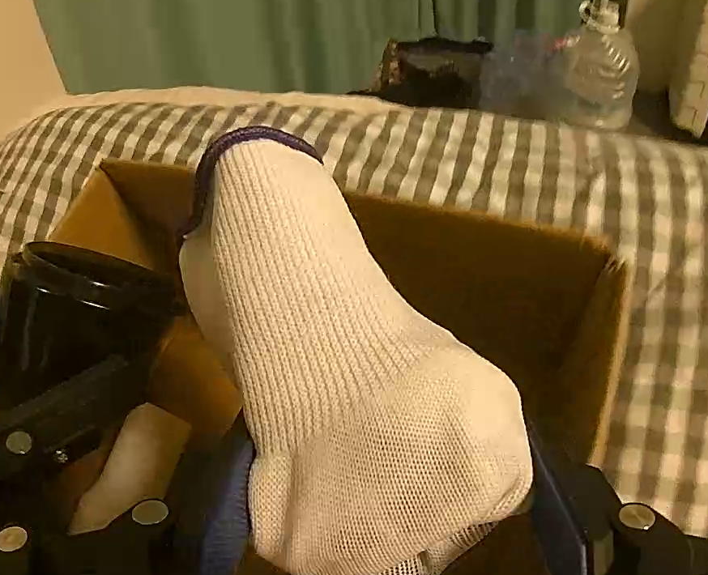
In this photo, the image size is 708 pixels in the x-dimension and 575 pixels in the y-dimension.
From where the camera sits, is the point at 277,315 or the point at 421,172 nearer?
the point at 277,315

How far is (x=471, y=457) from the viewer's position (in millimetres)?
82

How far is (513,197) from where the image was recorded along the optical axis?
248 millimetres

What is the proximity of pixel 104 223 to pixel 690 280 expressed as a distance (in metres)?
0.293

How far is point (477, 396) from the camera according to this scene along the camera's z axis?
8.8 centimetres

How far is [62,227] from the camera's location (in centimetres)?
20.8

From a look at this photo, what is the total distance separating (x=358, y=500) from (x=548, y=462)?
3.7cm

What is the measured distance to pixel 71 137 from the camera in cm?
31.9

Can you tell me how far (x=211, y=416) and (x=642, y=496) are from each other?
205 millimetres

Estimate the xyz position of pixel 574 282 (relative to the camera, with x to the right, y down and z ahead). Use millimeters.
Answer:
(76, -2, 159)

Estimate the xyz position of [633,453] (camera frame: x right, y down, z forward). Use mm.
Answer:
(120, 73, 182)

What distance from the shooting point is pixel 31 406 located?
10.0cm

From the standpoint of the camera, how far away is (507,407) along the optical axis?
0.296 feet

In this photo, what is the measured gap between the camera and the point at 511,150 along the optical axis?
263 millimetres

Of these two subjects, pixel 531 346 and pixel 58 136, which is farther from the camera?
pixel 58 136

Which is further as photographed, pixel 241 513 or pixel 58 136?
pixel 58 136

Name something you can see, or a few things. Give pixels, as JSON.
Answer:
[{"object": "blue cuff", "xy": [257, 134]}]

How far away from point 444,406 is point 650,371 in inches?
6.31
